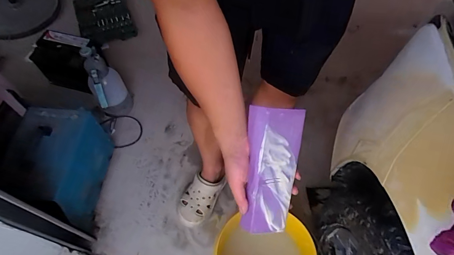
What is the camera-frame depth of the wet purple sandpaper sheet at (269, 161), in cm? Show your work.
Edge pixels: (277, 108), (267, 233)
Real size across the view ≈ 21.7 cm
Size in pixels = √((277 − 267)² + (233 − 108)²) = 125 px
Focal length ≈ 300 px
Depth = focal length × real size / size in pixels = 300 × 21.7 / 125 = 52.1 cm
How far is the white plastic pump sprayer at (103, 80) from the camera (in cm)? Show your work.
Edge pixels: (83, 46), (124, 114)
Real size across the view ≈ 30.4 cm
Size in pixels = √((124 − 83)² + (114 − 46)²) = 79 px
Depth = focal length × real size / size in pixels = 300 × 30.4 / 79 = 115.4 cm
